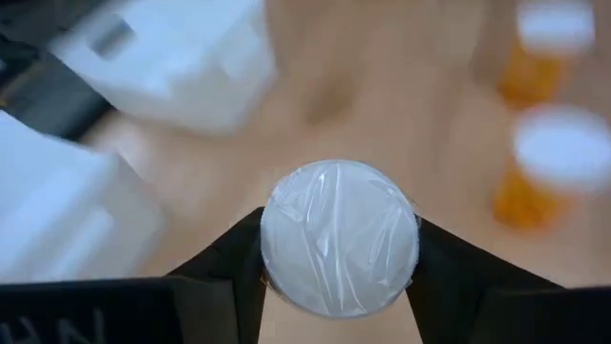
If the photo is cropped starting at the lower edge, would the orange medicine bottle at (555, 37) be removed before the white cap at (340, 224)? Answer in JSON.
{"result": "no"}
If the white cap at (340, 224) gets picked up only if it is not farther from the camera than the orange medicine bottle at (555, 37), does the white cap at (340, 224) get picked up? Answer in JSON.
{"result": "yes"}
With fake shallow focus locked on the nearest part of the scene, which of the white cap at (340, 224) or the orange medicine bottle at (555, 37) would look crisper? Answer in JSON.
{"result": "the white cap"}
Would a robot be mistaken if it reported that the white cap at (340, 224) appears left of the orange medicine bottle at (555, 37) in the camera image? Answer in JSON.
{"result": "no"}
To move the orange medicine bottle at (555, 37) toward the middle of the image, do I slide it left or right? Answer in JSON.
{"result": "left"}
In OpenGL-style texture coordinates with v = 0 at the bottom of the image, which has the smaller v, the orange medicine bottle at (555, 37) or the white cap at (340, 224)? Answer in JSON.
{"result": "the white cap"}
